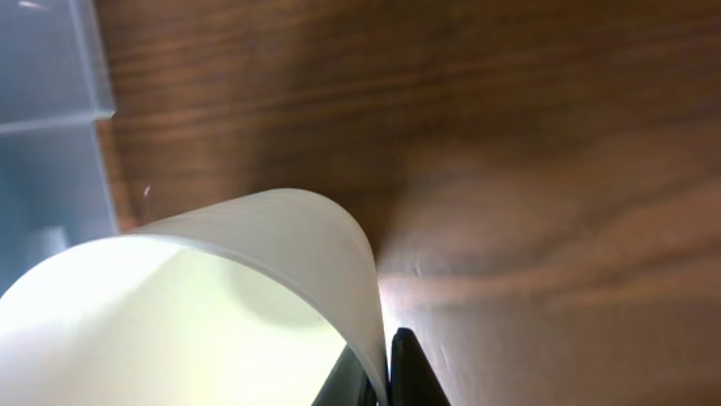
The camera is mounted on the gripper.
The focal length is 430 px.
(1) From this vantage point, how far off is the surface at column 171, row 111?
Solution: Approx. 16 cm.
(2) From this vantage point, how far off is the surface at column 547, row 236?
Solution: Approx. 15 cm.
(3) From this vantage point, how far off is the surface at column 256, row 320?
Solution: Approx. 15 cm.
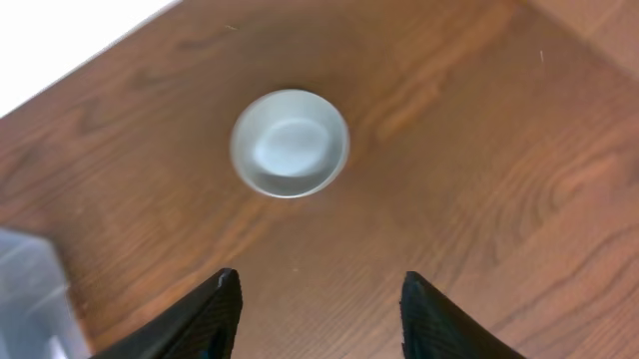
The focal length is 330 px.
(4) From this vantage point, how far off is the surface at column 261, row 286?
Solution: Approx. 34 cm.
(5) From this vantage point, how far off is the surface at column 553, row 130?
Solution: Approx. 36 cm.
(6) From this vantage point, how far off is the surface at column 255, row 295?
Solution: Approx. 34 cm.
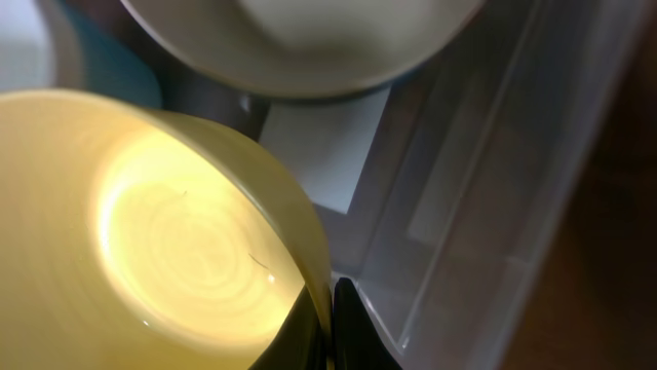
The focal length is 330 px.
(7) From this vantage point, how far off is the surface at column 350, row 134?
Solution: Approx. 22 cm.
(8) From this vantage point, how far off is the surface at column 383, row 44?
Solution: Approx. 18 cm.
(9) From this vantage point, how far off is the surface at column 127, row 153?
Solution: Approx. 12 cm.
